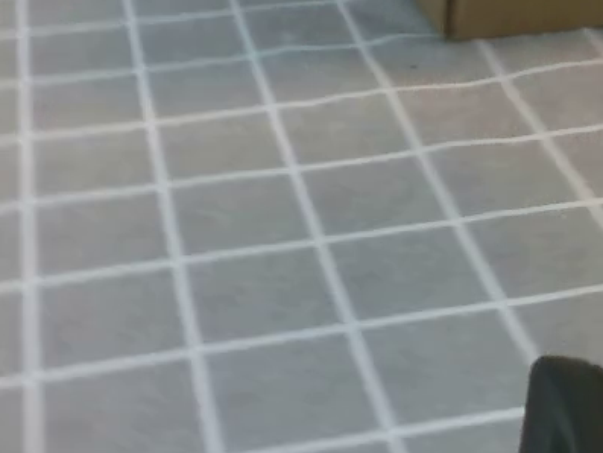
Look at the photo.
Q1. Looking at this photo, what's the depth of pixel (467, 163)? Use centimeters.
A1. ~34 cm

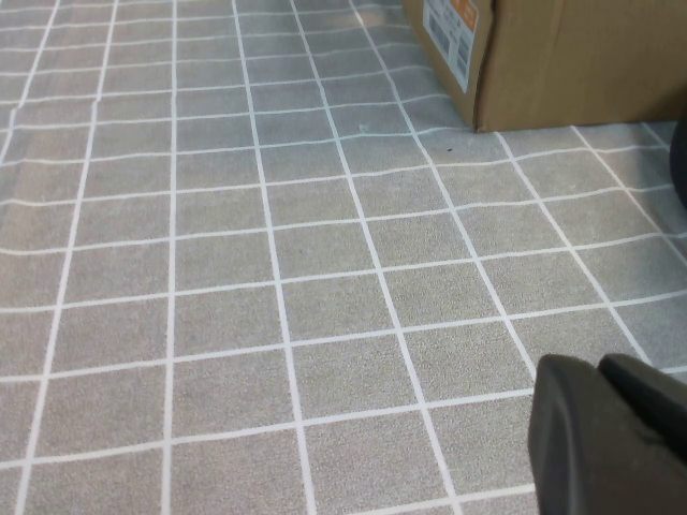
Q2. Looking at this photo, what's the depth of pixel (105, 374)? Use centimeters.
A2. ~26 cm

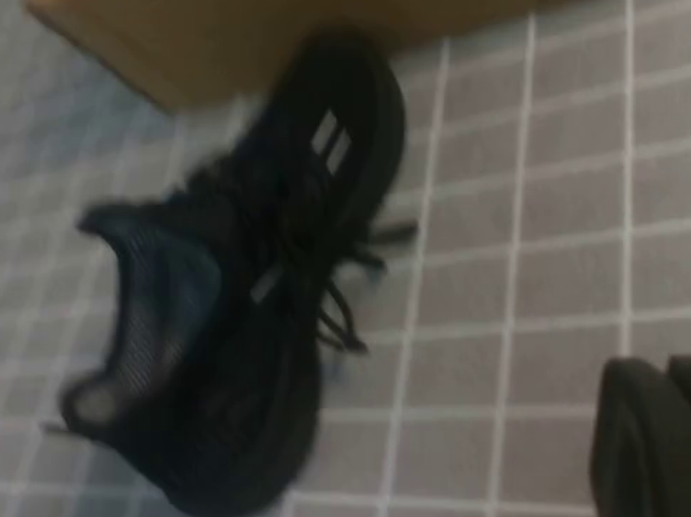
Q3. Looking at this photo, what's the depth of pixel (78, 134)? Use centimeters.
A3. ~63 cm

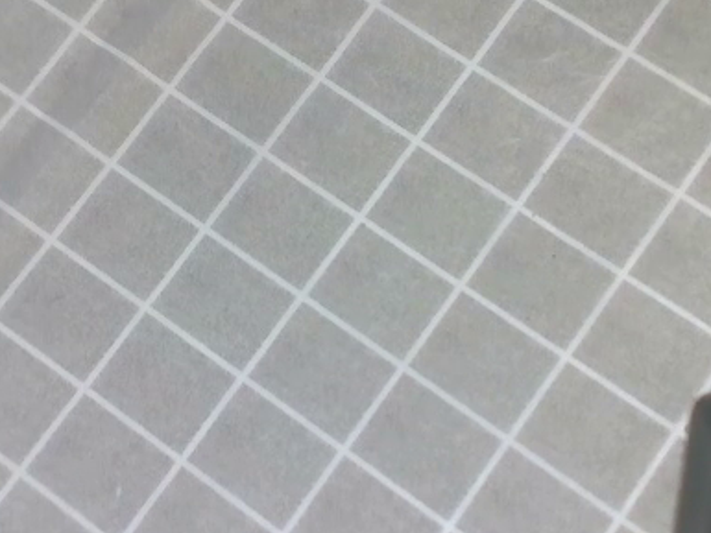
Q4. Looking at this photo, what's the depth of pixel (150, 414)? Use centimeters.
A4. ~42 cm

